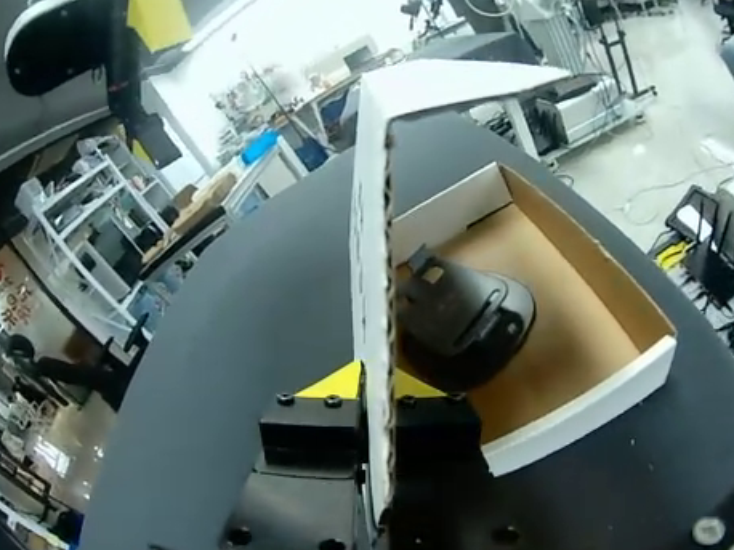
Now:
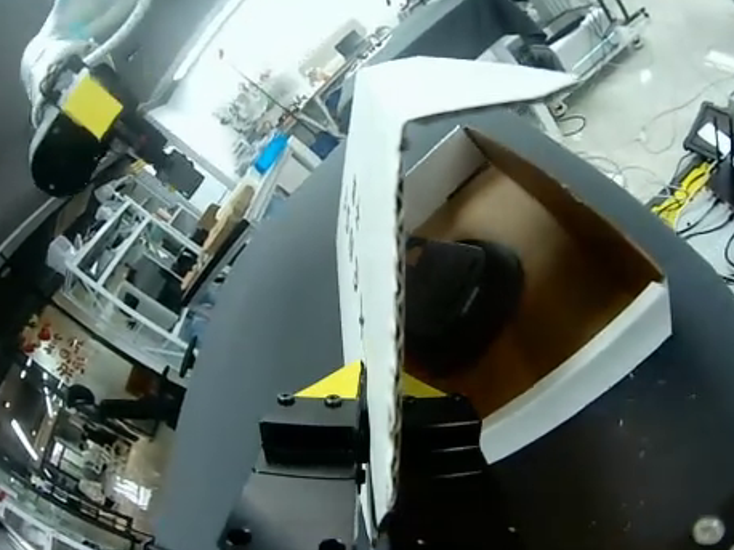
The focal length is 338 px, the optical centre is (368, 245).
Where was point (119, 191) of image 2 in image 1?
[101, 149]
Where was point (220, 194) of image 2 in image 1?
[197, 177]
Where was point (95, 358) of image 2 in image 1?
[40, 311]
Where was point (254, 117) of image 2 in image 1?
[248, 108]
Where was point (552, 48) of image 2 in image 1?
[557, 107]
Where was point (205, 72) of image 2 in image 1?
[213, 52]
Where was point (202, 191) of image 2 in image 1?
[178, 170]
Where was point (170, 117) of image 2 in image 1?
[168, 88]
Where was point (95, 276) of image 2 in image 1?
[58, 228]
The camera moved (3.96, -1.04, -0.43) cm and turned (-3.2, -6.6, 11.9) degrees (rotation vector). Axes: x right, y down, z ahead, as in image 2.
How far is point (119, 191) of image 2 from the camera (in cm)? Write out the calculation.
In image 1: (101, 149)
Lens distortion: too large to triangulate
Depth ≈ 296.7 cm
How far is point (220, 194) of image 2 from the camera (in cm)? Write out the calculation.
In image 1: (197, 177)
Lens distortion: too large to triangulate
Depth ≈ 418.6 cm
